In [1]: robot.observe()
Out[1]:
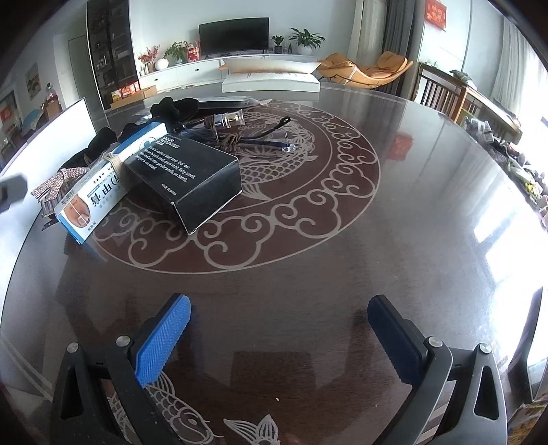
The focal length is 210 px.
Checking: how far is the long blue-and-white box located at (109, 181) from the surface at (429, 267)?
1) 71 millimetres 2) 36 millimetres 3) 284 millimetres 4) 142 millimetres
3
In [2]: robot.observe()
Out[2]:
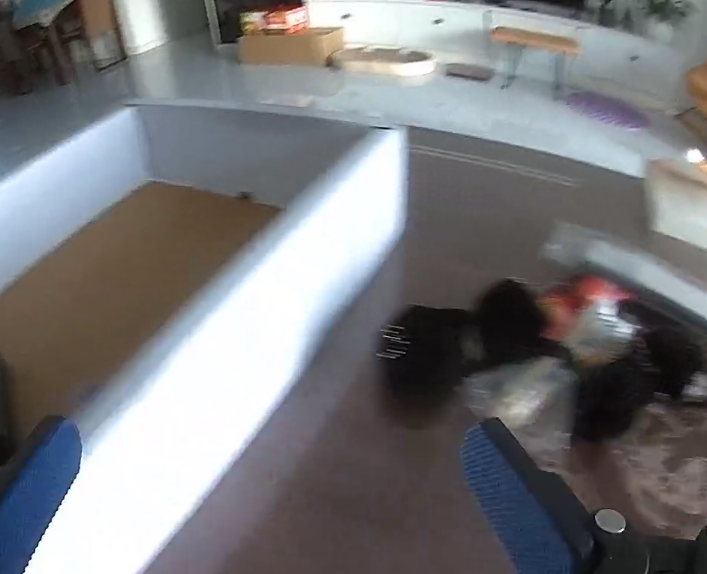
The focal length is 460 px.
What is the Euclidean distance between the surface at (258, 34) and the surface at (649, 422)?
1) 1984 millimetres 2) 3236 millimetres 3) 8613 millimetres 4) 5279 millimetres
2
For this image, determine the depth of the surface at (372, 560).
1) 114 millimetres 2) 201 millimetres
2
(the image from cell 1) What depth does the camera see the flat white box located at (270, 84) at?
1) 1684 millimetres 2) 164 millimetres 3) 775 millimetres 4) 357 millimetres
4
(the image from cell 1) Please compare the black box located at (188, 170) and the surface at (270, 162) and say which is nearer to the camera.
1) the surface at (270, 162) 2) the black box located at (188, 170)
2
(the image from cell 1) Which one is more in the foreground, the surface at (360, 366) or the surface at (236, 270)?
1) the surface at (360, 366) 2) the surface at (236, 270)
1
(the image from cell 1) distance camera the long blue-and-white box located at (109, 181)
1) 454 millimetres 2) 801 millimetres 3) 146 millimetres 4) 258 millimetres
3
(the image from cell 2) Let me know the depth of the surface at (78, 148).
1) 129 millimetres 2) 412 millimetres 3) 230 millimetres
2
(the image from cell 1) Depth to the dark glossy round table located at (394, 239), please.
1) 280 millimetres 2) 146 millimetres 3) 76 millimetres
2
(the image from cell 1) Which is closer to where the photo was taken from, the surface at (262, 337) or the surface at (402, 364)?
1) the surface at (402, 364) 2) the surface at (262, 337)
1
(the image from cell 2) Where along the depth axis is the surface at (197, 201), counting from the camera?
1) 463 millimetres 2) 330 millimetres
1
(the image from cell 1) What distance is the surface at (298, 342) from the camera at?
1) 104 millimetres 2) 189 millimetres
1
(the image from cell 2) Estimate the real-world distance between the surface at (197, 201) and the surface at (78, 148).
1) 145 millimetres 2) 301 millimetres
1
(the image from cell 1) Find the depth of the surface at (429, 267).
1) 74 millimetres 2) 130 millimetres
2
